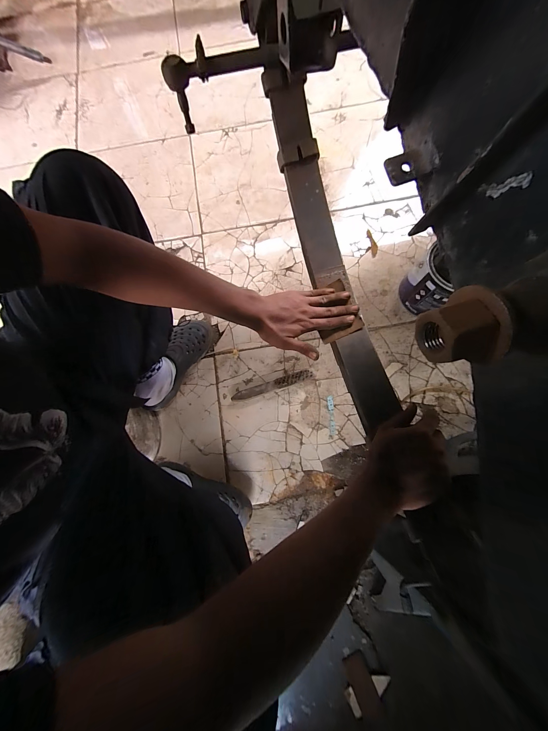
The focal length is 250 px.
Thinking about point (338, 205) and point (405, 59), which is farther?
point (338, 205)

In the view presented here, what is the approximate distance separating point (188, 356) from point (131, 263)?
1.148 ft

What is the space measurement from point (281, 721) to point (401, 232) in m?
1.187

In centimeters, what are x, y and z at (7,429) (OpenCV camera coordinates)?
(-23.1, 5.6, 22.0)

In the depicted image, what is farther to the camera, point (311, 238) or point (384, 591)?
point (384, 591)

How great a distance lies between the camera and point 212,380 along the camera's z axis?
69.4 centimetres

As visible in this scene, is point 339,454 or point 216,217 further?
point 216,217

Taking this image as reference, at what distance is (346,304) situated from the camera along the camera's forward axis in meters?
0.459

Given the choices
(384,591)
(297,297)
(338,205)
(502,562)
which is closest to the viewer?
(502,562)

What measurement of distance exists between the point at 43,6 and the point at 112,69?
383mm

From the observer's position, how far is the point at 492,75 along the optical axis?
13.5cm

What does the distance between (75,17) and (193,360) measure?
1446mm

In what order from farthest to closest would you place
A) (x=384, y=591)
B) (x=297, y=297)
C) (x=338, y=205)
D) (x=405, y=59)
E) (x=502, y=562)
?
(x=338, y=205), (x=384, y=591), (x=297, y=297), (x=502, y=562), (x=405, y=59)

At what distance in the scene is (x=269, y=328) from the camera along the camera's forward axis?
0.425 m

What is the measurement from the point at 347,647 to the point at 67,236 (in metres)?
0.876

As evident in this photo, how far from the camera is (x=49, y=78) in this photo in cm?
87.3

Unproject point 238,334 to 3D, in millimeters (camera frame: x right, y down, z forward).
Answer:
(-100, -88, 723)

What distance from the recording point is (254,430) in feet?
2.178

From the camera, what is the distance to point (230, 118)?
2.820 ft

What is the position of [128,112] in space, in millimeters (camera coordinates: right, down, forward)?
(-502, -873, 876)

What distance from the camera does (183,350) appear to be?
0.639m

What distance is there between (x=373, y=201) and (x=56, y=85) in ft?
3.794

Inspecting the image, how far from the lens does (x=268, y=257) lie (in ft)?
2.528
